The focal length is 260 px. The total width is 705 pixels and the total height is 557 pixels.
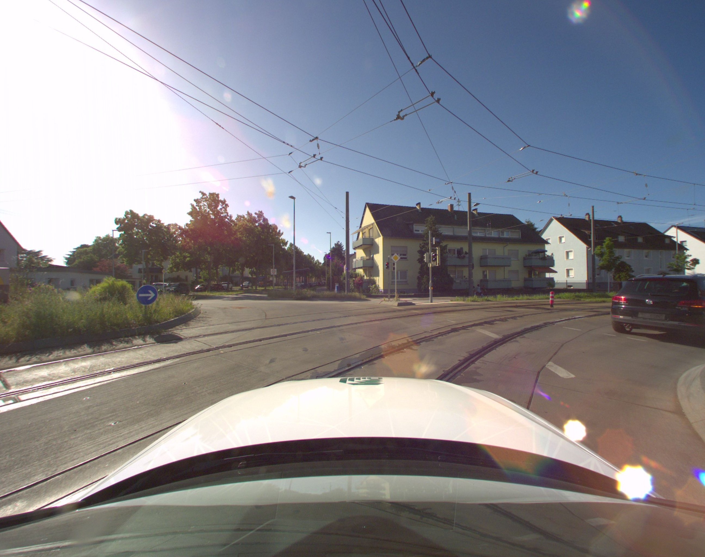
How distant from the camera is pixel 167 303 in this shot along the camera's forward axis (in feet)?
31.1

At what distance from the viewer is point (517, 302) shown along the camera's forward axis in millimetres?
16947

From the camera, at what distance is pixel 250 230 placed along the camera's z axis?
4211 cm

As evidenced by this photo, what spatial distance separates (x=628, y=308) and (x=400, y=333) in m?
5.74

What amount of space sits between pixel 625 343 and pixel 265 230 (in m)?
46.0

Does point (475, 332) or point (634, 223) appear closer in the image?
point (475, 332)

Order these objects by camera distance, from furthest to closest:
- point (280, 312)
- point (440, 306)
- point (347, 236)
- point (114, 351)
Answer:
point (347, 236) > point (440, 306) > point (280, 312) > point (114, 351)

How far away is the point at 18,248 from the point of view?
3099cm

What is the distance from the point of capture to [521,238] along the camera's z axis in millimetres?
35726

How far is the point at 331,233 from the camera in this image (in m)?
38.8

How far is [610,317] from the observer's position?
6.98 meters

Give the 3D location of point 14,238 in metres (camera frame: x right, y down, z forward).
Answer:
(-39.71, -4.44, 30.52)

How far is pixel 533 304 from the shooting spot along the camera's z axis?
15.3 meters

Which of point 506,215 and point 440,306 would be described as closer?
point 440,306

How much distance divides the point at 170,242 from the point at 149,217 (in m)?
4.91

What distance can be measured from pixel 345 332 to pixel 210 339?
3413 mm

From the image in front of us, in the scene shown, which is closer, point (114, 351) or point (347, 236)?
point (114, 351)

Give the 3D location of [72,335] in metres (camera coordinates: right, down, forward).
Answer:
(-6.60, 1.34, 6.10)

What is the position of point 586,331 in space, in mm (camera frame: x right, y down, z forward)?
(6652, 1556, 7661)

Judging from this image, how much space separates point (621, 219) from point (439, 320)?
195ft

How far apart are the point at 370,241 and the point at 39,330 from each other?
29015 mm

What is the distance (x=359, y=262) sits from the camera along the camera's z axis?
3424 cm

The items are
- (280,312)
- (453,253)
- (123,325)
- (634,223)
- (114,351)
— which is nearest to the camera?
(114,351)
